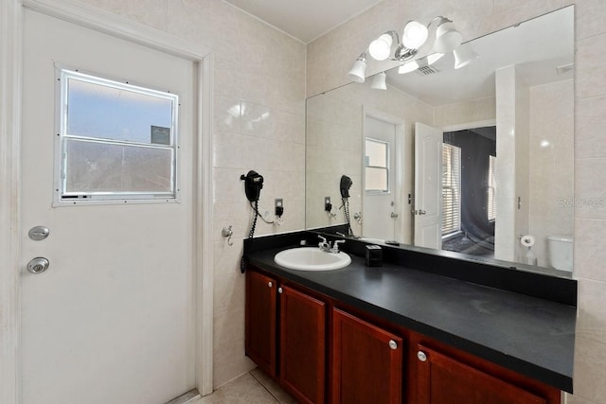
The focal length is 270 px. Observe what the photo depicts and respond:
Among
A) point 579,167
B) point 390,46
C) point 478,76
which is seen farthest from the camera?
point 390,46

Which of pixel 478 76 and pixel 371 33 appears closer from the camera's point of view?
pixel 478 76

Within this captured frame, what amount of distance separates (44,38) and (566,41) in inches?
87.6

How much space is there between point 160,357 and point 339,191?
5.22ft

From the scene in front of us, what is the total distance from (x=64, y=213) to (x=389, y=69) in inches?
76.5

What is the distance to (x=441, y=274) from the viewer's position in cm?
141

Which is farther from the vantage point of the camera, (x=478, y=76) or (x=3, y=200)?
(x=478, y=76)

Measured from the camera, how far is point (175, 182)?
1.59 meters

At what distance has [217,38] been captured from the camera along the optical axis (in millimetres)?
1673

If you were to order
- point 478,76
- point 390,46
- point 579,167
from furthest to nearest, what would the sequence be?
point 390,46, point 478,76, point 579,167

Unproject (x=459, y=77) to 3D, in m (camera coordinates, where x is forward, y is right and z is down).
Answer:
(1.40, 0.83, -0.66)

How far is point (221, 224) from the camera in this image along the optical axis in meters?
1.71

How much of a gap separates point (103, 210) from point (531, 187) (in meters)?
2.04

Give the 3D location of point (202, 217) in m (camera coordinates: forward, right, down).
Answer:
(1.63, -0.62, 0.09)

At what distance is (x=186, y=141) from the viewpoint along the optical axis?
5.34 ft

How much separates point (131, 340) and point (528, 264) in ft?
6.69

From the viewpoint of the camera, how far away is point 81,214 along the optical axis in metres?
1.31

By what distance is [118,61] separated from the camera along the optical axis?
1387mm

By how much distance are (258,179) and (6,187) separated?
116 cm

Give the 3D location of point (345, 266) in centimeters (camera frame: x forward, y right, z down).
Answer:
(156, 25, 38)

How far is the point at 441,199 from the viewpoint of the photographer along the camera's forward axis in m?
1.53

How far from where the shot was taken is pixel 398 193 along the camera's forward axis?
1733mm

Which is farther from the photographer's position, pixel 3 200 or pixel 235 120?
pixel 235 120
